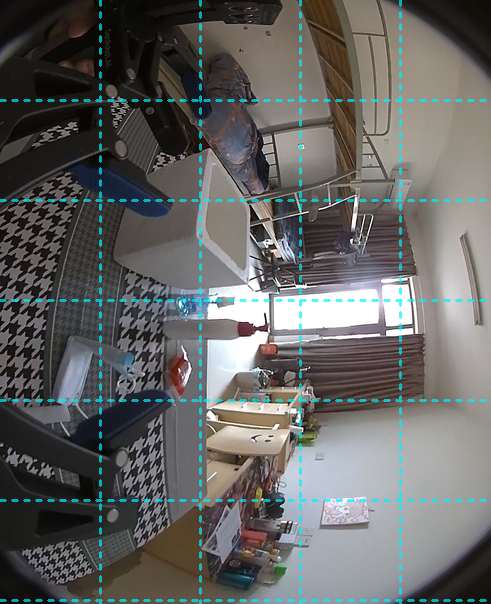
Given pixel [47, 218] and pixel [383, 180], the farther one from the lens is pixel [383, 180].
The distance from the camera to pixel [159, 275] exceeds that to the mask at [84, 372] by 13cm.
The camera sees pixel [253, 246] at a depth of 340cm.
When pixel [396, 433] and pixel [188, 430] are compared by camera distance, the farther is pixel [396, 433].
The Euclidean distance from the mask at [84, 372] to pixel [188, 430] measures 31cm.
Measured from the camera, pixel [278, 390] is 261cm away.
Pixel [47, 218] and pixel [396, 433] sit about 316cm from each other.
